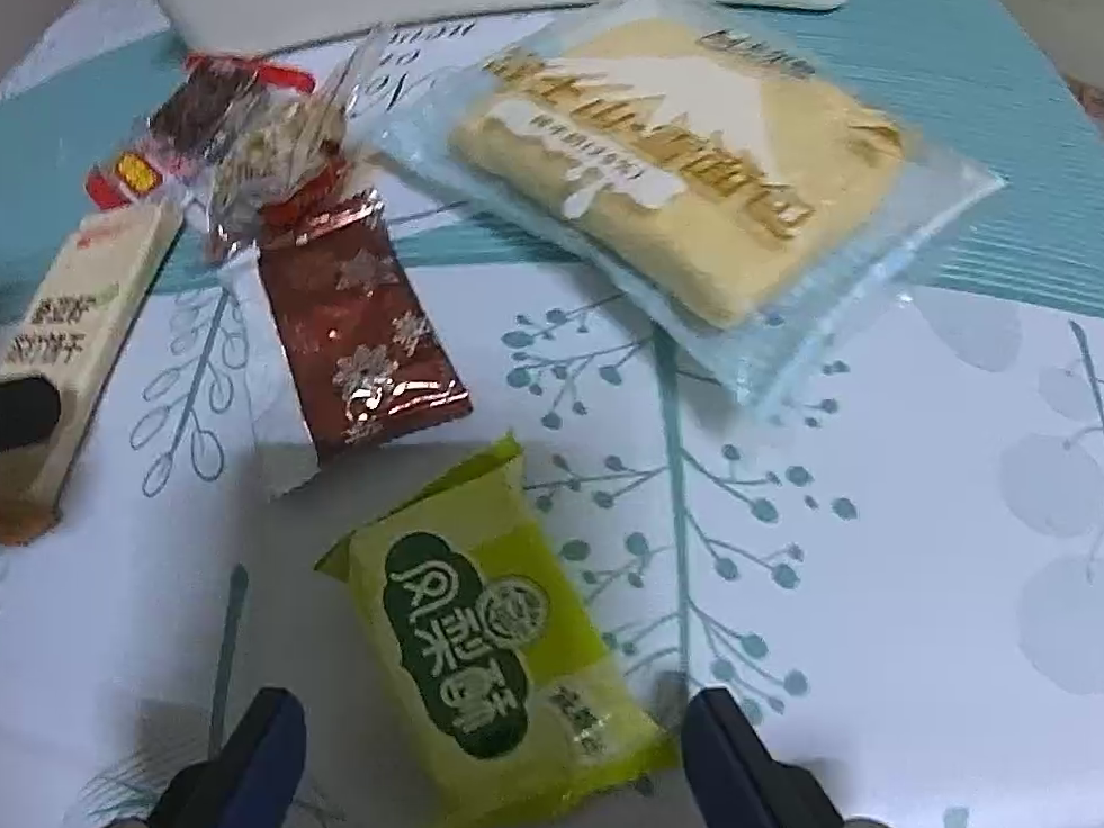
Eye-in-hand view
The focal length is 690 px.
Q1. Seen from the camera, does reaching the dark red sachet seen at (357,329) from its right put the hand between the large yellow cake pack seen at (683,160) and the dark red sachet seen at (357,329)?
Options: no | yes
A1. yes

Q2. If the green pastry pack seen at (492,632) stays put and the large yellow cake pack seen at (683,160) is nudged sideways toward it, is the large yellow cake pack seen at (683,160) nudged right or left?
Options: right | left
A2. left

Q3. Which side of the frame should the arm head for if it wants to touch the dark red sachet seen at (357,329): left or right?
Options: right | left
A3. left

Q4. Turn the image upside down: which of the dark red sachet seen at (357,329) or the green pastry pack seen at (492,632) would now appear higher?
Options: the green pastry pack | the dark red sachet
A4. the green pastry pack

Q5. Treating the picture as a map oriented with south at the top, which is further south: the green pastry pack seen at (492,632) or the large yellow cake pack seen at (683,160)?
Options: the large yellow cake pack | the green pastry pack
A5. the large yellow cake pack

